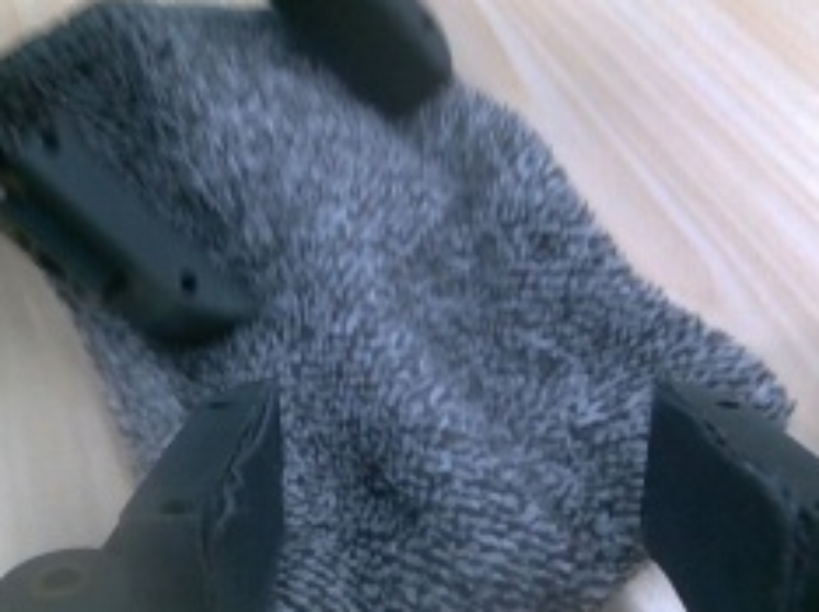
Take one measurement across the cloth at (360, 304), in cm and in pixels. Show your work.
Actual span: about 8.7 cm
Edge pixels: (114, 412), (582, 207)
Span in the image = sqrt((582 - 114)^2 + (412 - 207)^2) = 511 px
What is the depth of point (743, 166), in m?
0.17
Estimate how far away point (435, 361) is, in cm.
11.6
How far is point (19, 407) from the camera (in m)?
0.15
